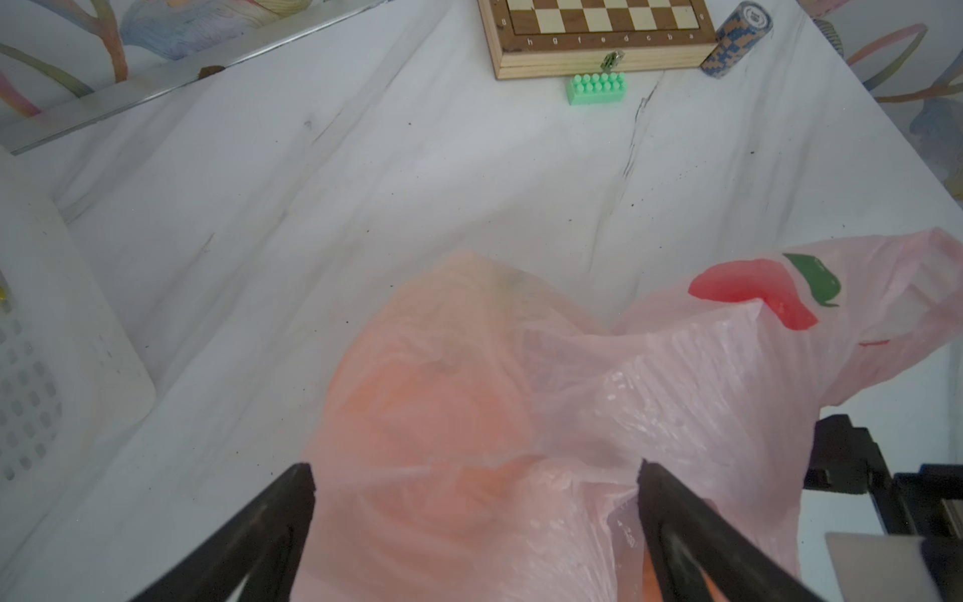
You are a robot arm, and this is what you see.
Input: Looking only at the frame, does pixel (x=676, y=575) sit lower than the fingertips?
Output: yes
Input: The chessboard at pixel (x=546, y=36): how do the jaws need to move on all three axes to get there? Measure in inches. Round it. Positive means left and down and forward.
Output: -3, -6, +13
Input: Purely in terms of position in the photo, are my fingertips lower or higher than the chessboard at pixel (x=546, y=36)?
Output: lower
